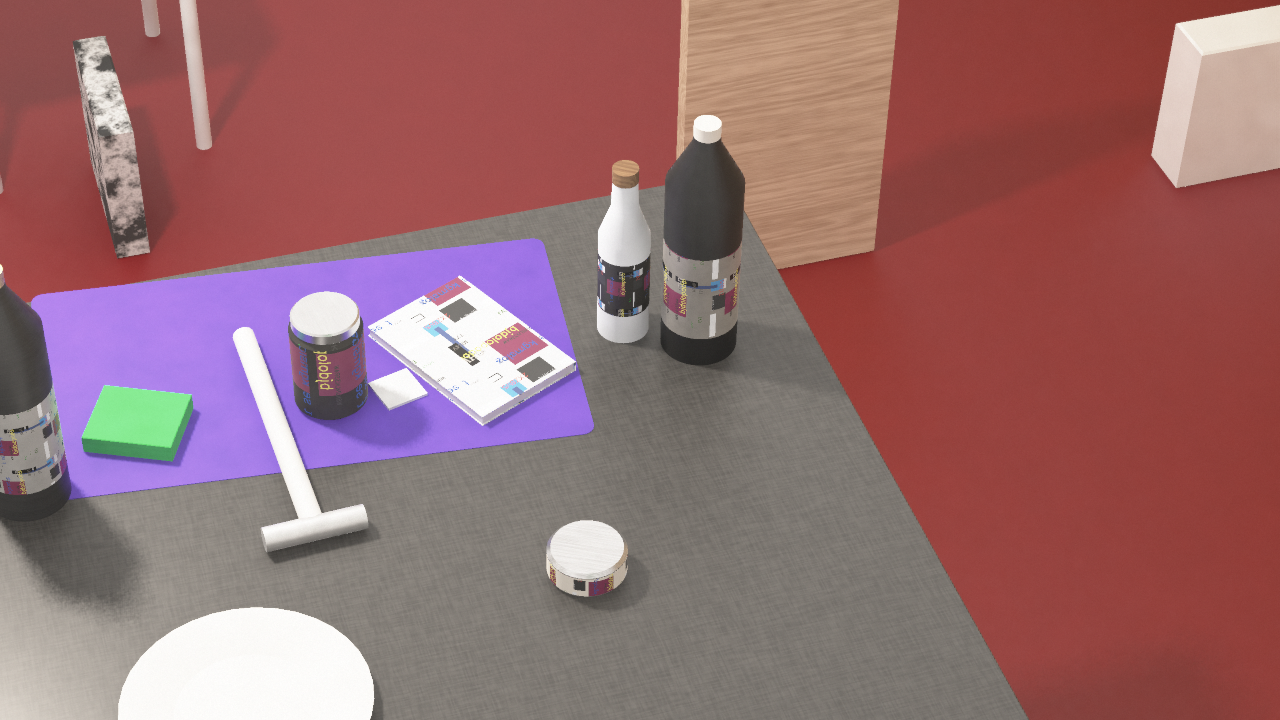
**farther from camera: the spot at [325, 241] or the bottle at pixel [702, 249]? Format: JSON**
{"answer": "spot at [325, 241]"}

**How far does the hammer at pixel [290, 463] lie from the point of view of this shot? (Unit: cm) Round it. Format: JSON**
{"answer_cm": 281}

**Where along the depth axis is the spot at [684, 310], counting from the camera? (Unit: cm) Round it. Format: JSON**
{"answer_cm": 293}

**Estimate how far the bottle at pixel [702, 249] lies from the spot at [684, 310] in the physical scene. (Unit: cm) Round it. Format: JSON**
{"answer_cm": 9}

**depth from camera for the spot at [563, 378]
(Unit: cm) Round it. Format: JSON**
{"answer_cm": 296}

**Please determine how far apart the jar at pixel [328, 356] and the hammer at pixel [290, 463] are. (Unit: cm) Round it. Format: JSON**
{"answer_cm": 12}

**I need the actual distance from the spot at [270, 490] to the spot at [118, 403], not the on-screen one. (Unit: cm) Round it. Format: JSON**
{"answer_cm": 21}

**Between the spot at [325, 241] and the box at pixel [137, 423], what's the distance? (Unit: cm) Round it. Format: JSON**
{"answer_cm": 170}

